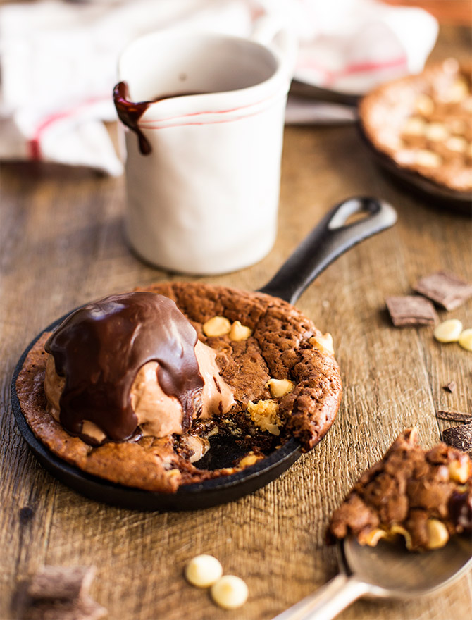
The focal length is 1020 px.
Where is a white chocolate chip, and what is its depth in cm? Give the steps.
Pixel: (203, 571)
Endpoints: (185, 575), (220, 566)
Size in pixels = √((220 - 185)² + (575 - 566)²) = 36 px
Physical size ≈ 1.2 cm
Depth = focal length · physical size / size in pixels = 1020 · 1.2 / 36 = 34.0 cm
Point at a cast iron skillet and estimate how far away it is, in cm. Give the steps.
Pixel: (290, 451)
Endpoints: (113, 501), (386, 206)
Size in pixels = √((386 - 113)² + (501 - 206)²) = 402 px
Physical size ≈ 14.2 cm
Depth = focal length · physical size / size in pixels = 1020 · 14.2 / 402 = 36.0 cm
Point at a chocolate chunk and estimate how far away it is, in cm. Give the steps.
Pixel: (61, 583)
Endpoints: (27, 587), (94, 575)
Size in pixels = √((94 - 27)² + (587 - 575)²) = 68 px
Physical size ≈ 2.2 cm
Depth = focal length · physical size / size in pixels = 1020 · 2.2 / 68 = 33.0 cm
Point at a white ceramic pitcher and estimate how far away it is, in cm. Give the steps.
Pixel: (206, 146)
Endpoints: (194, 273), (215, 34)
Size in pixels = √((215 - 194)² + (273 - 34)²) = 240 px
Physical size ≈ 10.7 cm
Depth = focal length · physical size / size in pixels = 1020 · 10.7 / 240 = 45.5 cm
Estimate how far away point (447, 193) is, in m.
0.50
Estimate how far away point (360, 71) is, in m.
0.59
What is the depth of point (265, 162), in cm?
45.2
